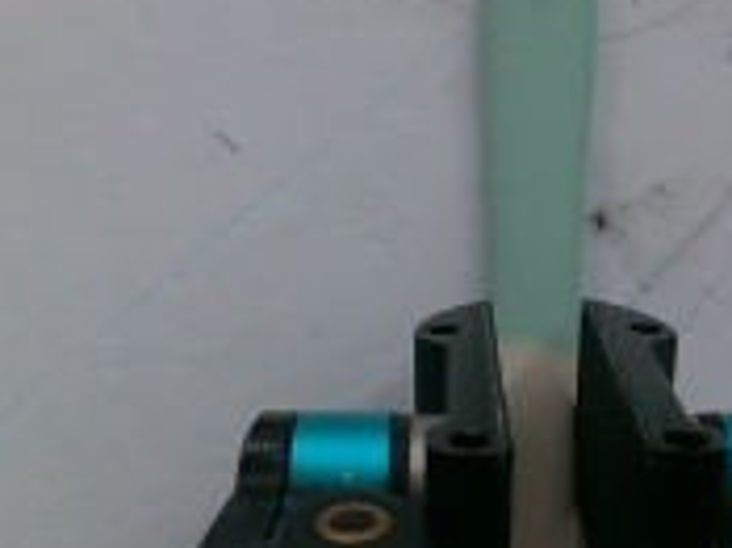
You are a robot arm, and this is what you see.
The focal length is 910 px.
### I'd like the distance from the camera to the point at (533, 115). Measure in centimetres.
The depth is 13.2 cm.

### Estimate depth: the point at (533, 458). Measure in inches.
Roughly 3.7 in from the viewpoint.

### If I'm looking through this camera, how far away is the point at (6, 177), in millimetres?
Estimated at 142 mm.

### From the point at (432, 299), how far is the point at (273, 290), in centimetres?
Around 2.2 cm, point to point.

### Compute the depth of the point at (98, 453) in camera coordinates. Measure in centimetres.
Depth: 11.7 cm.

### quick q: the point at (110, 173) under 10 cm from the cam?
No

